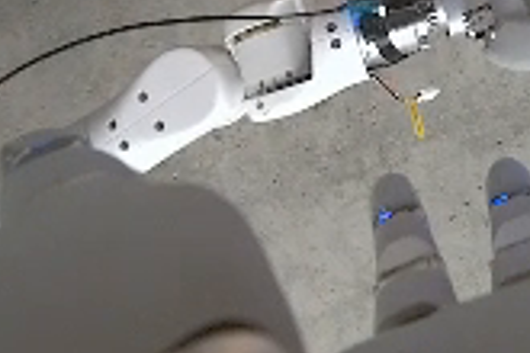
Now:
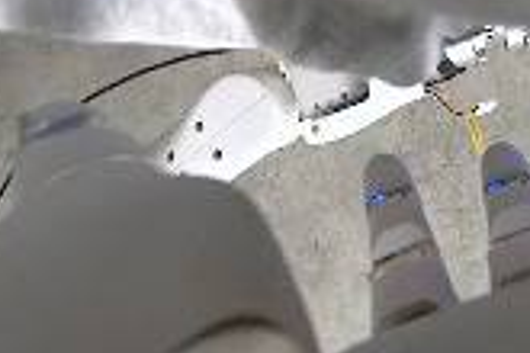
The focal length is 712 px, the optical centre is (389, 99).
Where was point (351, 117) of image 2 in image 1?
[296, 96]
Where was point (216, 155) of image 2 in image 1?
[159, 126]
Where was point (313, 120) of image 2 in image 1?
[258, 97]
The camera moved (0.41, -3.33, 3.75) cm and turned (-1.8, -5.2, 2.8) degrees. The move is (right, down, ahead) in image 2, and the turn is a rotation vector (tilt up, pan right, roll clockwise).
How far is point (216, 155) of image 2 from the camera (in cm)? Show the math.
Match in image 1: (159, 126)
Lens distortion: small
Corrected for the turn = (159, 126) rotated by (1.8, 5.2, -2.8) degrees = (230, 113)
Disparity in y = 113 − 155 = -42 px
Pixels from centre = 113 − 99 = 14 px
Depth = (focal length × move down − pixels from centre × move ahead) / disparity = (712 × (-3.33) − 14 × 3.75) / (-42) = (-2370.96 − 52.5) / (-42) = -2423.46 / (-42) = 57.7 cm
